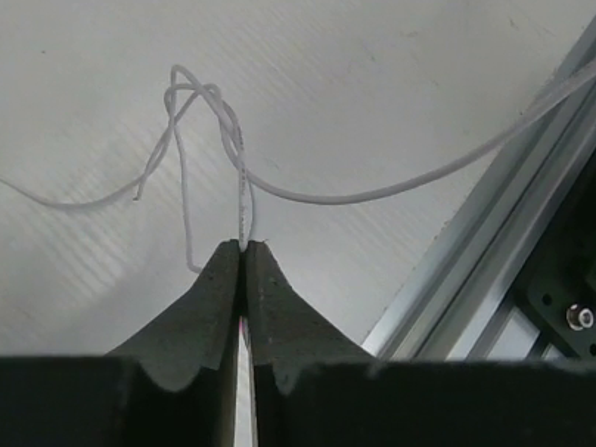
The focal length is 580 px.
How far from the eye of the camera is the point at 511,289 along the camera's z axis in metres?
0.323

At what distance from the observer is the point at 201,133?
260 mm

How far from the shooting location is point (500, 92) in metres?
0.338

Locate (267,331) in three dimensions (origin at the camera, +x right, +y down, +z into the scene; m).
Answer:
(-0.005, 0.016, 0.089)

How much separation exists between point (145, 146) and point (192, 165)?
0.023 m

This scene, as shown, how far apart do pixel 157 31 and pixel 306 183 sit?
9.9 cm

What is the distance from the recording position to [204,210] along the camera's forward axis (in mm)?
257

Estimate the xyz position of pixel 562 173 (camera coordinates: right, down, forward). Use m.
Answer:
(0.151, -0.029, 0.343)

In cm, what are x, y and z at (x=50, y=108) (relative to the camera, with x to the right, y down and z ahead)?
(-10.4, -4.8, 23.4)

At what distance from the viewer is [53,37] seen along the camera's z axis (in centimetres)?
23.7

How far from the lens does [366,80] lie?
0.986 ft

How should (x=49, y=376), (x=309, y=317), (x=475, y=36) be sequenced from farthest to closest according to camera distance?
(x=475, y=36), (x=309, y=317), (x=49, y=376)

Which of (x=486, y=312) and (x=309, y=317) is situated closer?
(x=309, y=317)

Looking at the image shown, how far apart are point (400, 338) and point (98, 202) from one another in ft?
0.520

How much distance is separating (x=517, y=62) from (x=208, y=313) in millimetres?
309

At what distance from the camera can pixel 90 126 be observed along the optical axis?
240mm

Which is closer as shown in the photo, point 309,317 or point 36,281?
point 309,317

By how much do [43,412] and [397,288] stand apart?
271mm

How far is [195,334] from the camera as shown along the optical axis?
87 millimetres

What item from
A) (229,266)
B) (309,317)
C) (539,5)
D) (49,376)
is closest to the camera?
(49,376)

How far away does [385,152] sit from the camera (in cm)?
30.1

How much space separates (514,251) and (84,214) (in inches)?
8.79

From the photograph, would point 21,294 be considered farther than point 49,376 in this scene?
Yes
